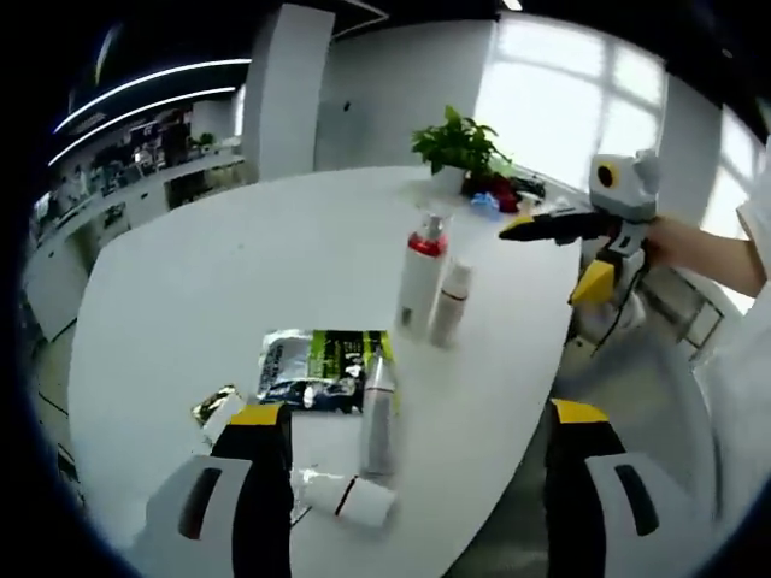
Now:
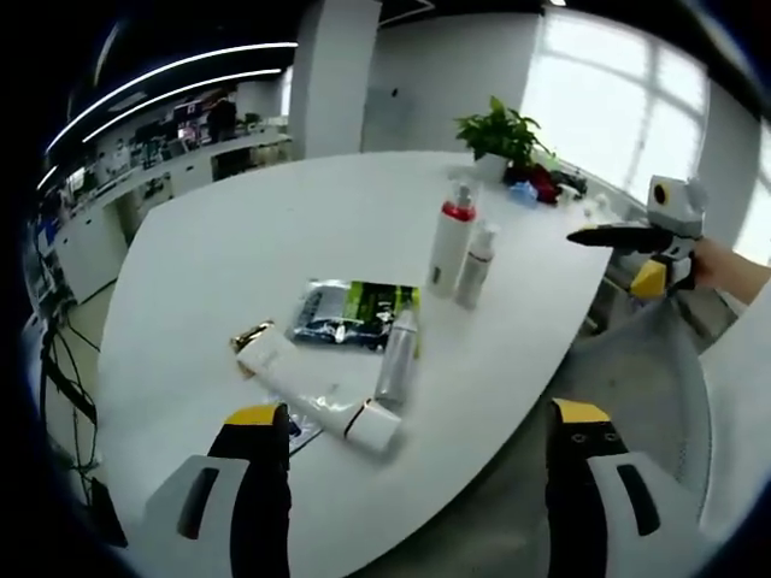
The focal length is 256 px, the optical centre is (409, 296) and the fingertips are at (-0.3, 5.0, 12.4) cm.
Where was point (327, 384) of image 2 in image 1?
[306, 464]
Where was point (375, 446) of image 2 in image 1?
[370, 523]
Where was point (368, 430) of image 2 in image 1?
[360, 511]
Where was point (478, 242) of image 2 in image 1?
[452, 279]
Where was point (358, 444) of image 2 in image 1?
[351, 521]
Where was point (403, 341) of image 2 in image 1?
[381, 404]
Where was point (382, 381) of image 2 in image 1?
[365, 453]
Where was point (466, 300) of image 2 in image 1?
[442, 341]
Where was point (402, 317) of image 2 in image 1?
[376, 373]
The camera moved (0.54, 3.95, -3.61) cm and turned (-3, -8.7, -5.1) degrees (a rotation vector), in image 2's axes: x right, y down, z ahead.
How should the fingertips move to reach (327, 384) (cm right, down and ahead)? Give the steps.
Match in image 1: (306, 464)
Lens distortion: too large to triangulate
Depth by eye ≈ 21.5 cm
Right of the camera ≈ -7.6 cm
Down from the camera ≈ 8.0 cm
Offset = (right, down, depth) - fingertips = (-7.6, 8.0, 21.5) - (-0.3, 5.0, 12.4) = (-7.3, 3.0, 9.1) cm
Between the fingers? no
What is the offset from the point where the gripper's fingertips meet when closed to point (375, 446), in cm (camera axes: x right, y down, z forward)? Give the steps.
Match in image 1: (370, 523)
Lens distortion: too large to triangulate
Depth by eye ≈ 18.1 cm
Right of the camera ≈ -2.8 cm
Down from the camera ≈ 12.1 cm
Offset = (right, down, depth) - fingertips = (-2.8, 12.1, 18.1) - (-0.3, 5.0, 12.4) = (-2.5, 7.1, 5.7) cm
Between the fingers? no
